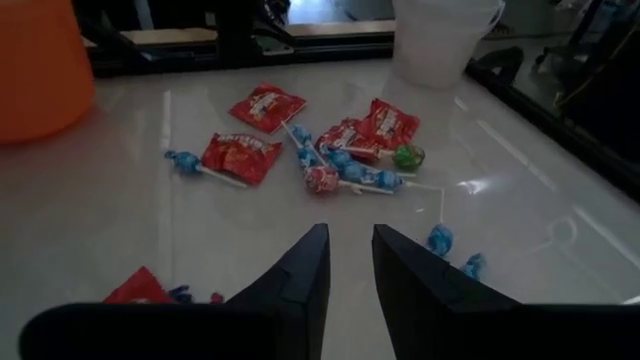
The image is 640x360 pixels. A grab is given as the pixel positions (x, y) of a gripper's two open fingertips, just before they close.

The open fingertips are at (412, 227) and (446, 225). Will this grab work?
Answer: No

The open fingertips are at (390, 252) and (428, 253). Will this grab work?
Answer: No

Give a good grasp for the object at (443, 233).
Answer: [[419, 246], [455, 245]]

